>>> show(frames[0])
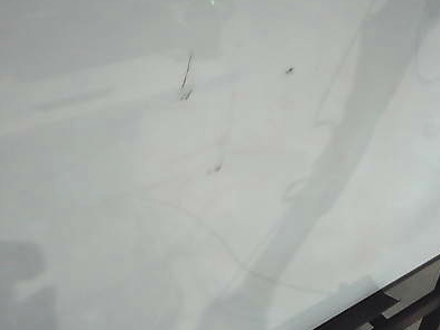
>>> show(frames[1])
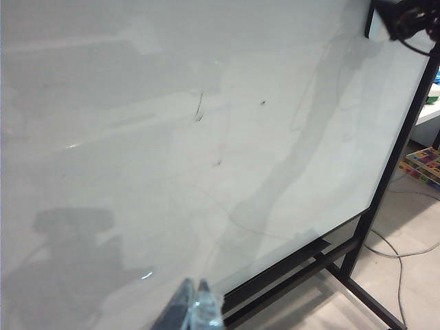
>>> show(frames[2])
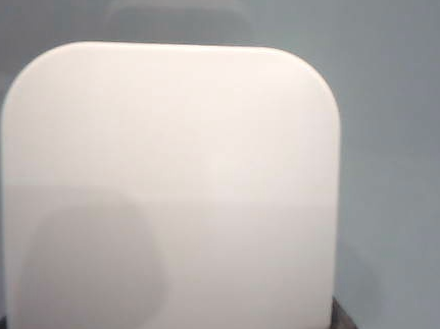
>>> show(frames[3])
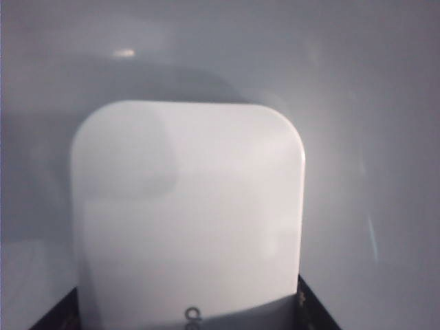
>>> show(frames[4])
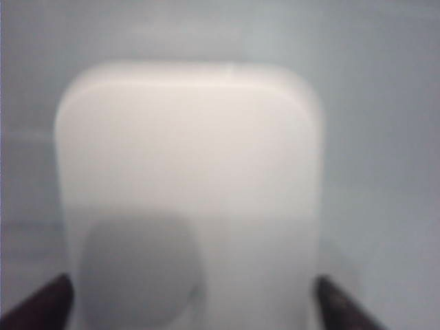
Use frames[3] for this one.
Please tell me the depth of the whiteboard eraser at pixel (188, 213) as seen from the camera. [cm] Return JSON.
{"value_cm": 8.4}
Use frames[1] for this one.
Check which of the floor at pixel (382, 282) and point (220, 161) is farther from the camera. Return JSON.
{"value": "floor at pixel (382, 282)"}
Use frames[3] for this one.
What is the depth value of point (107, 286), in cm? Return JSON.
{"value_cm": 8.2}
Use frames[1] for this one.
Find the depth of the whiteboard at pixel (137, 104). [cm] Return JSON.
{"value_cm": 37.8}
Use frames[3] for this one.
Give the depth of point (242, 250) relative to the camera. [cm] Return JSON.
{"value_cm": 8.8}
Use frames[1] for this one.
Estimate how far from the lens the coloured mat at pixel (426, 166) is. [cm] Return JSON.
{"value_cm": 171.2}
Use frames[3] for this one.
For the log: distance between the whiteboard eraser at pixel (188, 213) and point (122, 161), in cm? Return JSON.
{"value_cm": 2.2}
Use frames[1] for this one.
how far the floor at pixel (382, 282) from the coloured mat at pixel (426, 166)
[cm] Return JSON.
{"value_cm": 76.0}
